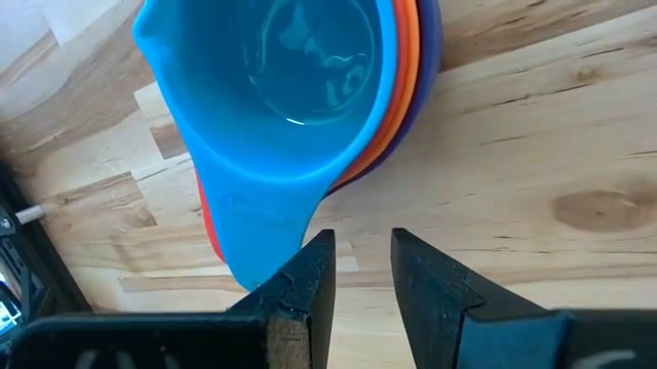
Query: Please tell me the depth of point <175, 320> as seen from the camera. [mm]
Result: Approximately 35 mm
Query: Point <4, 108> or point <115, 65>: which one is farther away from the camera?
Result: Point <4, 108>
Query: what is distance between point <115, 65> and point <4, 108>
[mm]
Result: Approximately 156 mm
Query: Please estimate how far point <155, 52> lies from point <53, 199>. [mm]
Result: Approximately 287 mm
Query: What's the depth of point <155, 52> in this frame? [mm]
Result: Approximately 97 mm
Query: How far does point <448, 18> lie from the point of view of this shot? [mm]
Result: Approximately 121 mm
